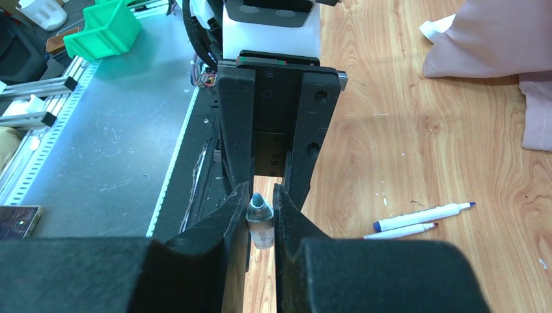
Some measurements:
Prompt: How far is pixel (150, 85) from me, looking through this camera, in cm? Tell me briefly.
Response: 61.0 cm, roughly.

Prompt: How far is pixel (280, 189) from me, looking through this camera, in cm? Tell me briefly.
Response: 13.1 cm, roughly.

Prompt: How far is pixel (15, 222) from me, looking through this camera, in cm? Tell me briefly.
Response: 50.5 cm, roughly.

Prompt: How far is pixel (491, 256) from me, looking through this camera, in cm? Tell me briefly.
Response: 28.4 cm, roughly.

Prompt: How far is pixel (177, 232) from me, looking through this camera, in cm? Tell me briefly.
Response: 40.9 cm, roughly.

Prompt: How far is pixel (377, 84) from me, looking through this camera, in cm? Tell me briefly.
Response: 43.1 cm, roughly.

